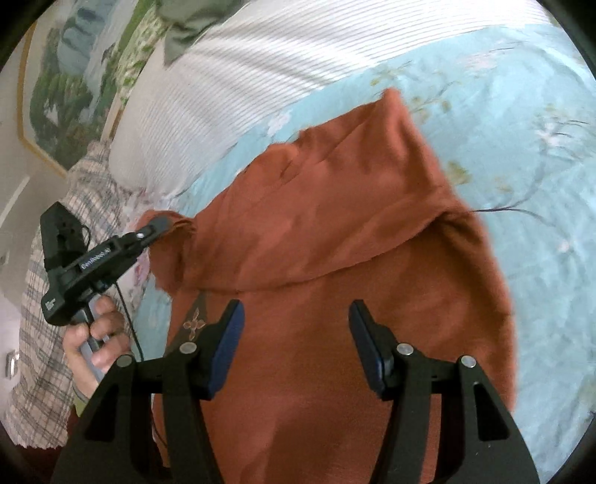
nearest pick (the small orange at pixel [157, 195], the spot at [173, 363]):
Small orange not found
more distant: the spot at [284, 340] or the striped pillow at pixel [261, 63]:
striped pillow at pixel [261, 63]
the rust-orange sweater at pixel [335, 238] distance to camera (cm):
22.8
